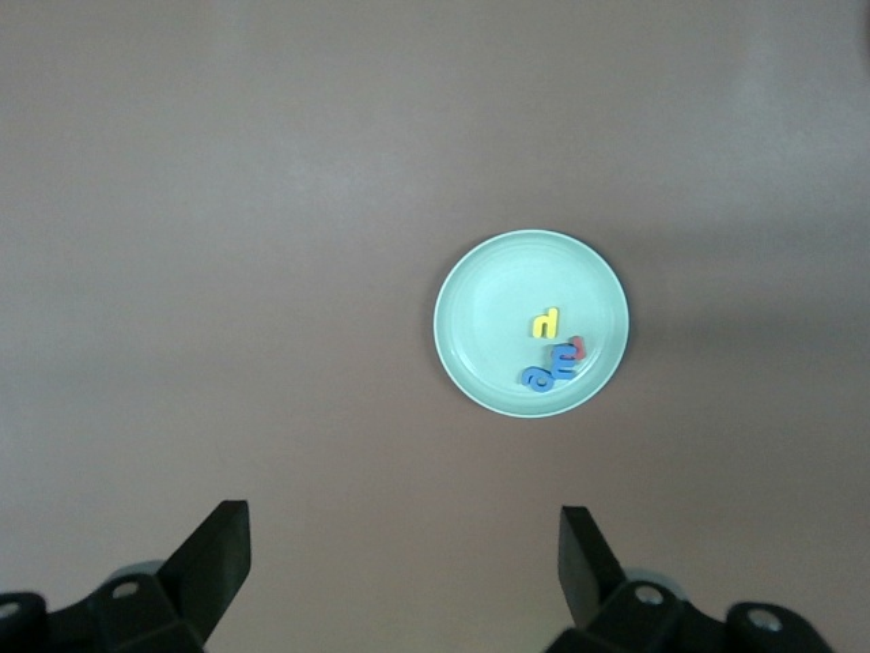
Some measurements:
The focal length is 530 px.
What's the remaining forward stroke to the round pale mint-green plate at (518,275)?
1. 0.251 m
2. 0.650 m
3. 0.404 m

3

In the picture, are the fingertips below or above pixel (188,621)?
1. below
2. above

2

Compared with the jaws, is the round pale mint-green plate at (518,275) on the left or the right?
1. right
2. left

1

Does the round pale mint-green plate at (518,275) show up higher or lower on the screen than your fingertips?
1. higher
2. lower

1

